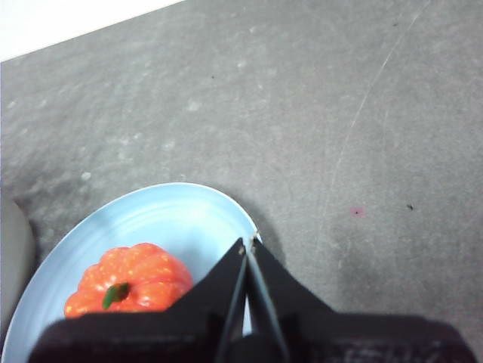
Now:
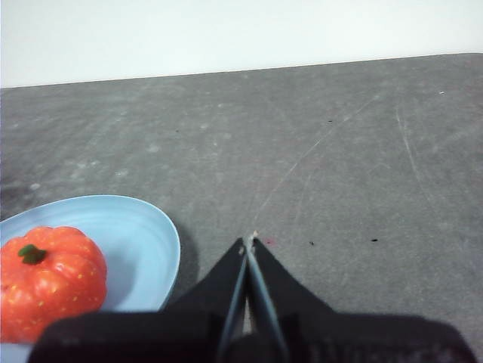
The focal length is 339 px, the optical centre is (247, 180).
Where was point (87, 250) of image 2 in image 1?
[169, 271]
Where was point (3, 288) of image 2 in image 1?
hidden
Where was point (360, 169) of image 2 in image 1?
[450, 91]
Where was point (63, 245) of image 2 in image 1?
[142, 273]
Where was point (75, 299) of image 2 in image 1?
hidden
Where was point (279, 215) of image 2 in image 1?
[361, 174]
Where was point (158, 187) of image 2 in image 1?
[213, 157]
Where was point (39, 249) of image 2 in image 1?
[120, 282]
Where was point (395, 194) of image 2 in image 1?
out of view
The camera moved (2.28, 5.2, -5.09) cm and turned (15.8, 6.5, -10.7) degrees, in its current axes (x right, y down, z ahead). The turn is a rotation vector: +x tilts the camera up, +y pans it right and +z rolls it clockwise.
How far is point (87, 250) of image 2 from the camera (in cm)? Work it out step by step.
In image 1: (169, 271)
Lens distortion: small
Corrected for the turn = (169, 271) rotated by (-15.8, -6.5, 10.7) degrees = (87, 364)
Parallax in y = 364 − 250 = 114 px
Pixels from centre = 364 − 180 = 184 px
Depth = (focal length × move down − pixels from centre × move ahead) ÷ parallax = (339 × 5.2 − 184 × (-5.09)) ÷ 114 = (1762.8 − (-936.56)) ÷ 114 = 2699.36 ÷ 114 = 23.7 cm
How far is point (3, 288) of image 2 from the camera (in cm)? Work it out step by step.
In image 1: hidden, so can't triangulate
Estimated depth ≈ 20.3 cm
